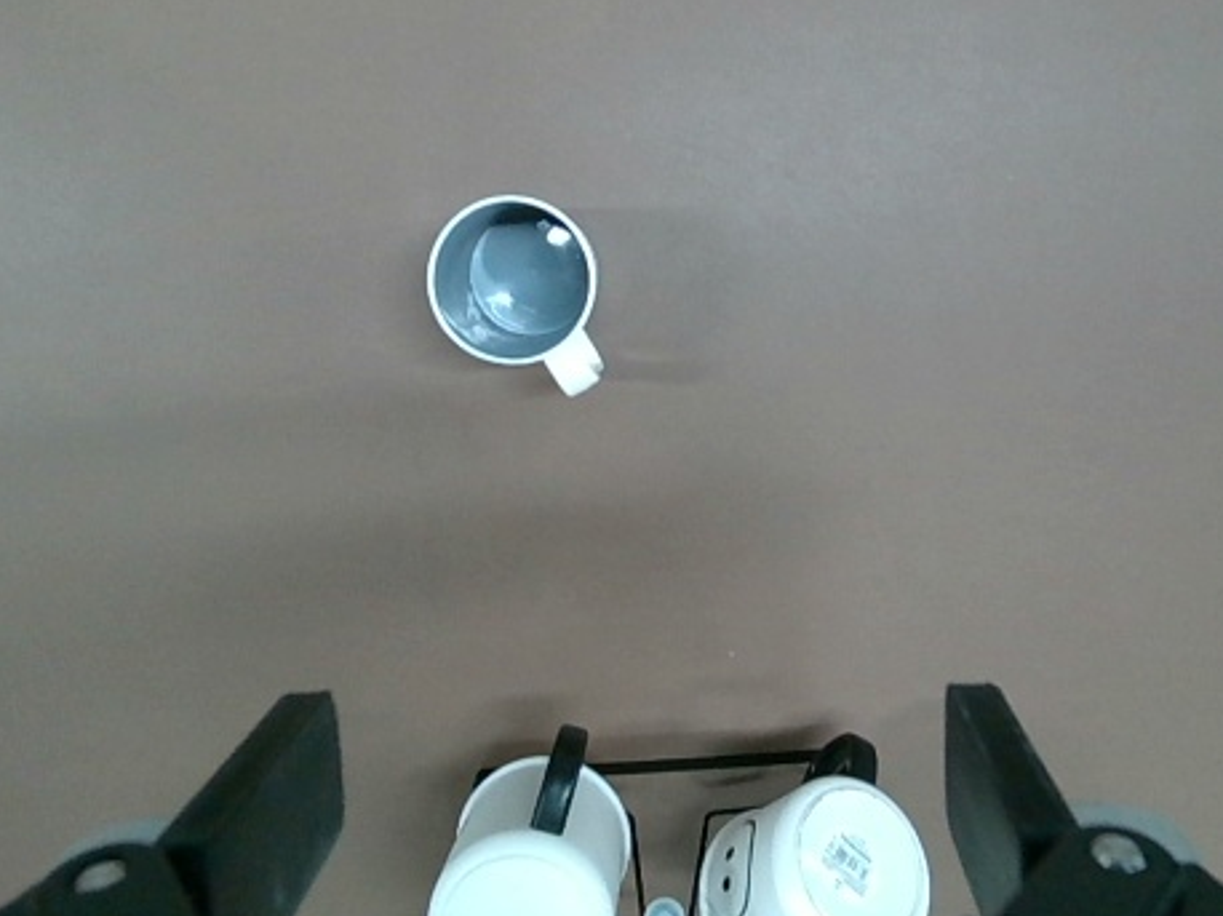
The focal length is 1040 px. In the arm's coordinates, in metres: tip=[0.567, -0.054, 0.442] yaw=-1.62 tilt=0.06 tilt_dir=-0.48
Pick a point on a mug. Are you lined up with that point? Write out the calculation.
Mug: at (530, 885)
Where the gripper would land: (669, 382)
Error right in the image ≈ -0.064 m
Error up in the image ≈ -0.209 m
Image right, in the arm's axes = (cos(yaw), sin(yaw)) = (cos(-1.62), sin(-1.62)) = (-0.049, -0.999)
Image up, in the arm's axes = (-sin(yaw), cos(yaw)) = (0.999, -0.049)
Move = error right · image right + error up · image up = -0.064 · (-0.049, -0.999) + (-0.209) · (0.999, -0.049) = (-0.206, 0.074) m
New position = tip + move = (0.567, -0.054) + (-0.206, 0.074) = (0.361, 0.020) m
Length of the move = √((-0.206)² + 0.074²) = 0.219 m
Lined up (within 0.02 m)? 0.219 ≥ 0.02, so no
